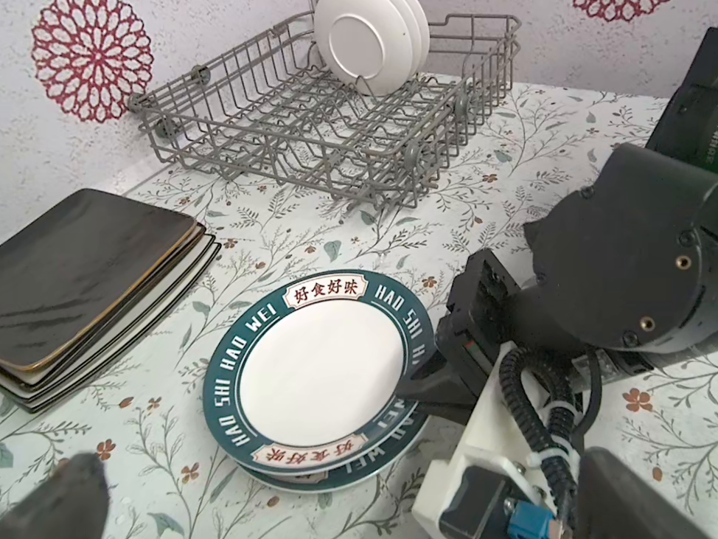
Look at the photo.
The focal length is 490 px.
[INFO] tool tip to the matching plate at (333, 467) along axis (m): 0.16
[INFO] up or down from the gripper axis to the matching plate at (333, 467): down
